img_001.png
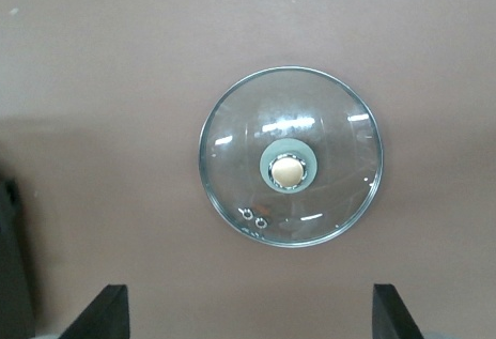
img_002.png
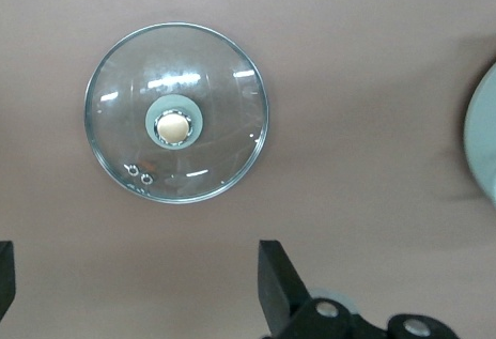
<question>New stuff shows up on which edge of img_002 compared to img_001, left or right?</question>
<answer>right</answer>
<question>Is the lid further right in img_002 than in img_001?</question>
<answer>no</answer>
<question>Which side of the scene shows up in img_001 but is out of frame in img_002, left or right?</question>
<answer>left</answer>
